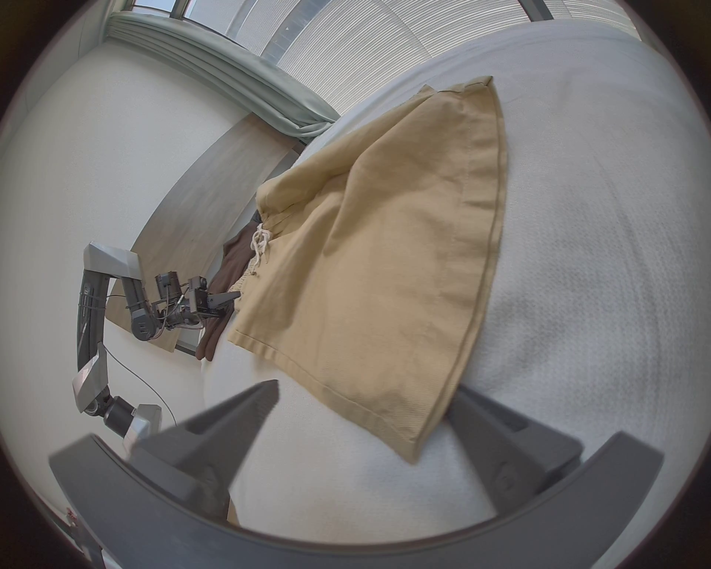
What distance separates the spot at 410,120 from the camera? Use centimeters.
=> approximately 11.4 centimeters
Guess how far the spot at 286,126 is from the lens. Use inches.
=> approximately 37.6 inches
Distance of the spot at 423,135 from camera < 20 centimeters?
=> yes
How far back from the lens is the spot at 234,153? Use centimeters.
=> approximately 86.2 centimeters
